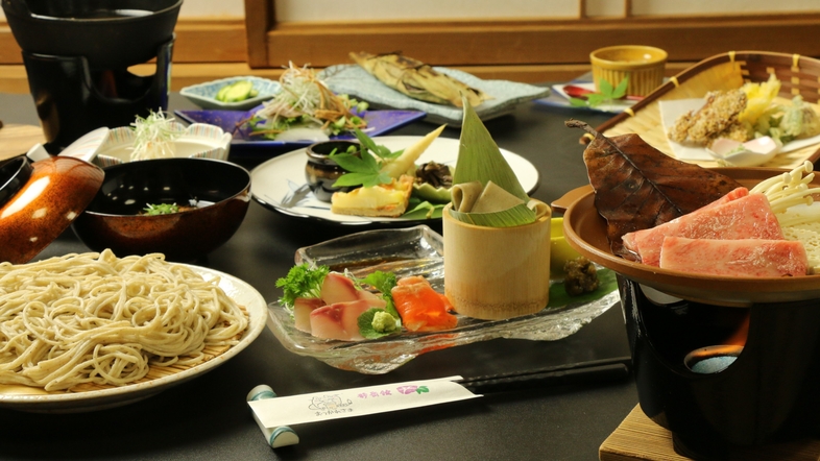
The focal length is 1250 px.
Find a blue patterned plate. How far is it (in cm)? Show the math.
Position in the image: (281, 147)
Edges: (174, 114), (425, 116)
Span in pixels = sqrt((425 - 174)^2 + (116 - 114)^2) = 251 px
Actual span: about 25.6 cm
Depth = focal length * actual span / span in pixels = 1250 * 25.6 / 251 = 127.5 cm
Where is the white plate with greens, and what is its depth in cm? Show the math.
Position in the image: (303, 202)
Edges: (250, 192), (530, 163)
Span in pixels = sqrt((530 - 250)^2 + (192 - 163)^2) = 281 px
Actual span: about 24.1 cm
Depth = focal length * actual span / span in pixels = 1250 * 24.1 / 281 = 107.2 cm
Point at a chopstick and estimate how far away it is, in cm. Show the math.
Position in the image: (553, 375)
Edges: (457, 382), (630, 365)
Span in pixels = sqrt((630 - 457)^2 + (382 - 365)^2) = 174 px
Actual span: about 10.3 cm
Depth = focal length * actual span / span in pixels = 1250 * 10.3 / 174 = 74.0 cm
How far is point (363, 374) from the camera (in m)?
0.764
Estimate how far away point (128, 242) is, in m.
0.885
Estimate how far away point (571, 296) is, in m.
0.826
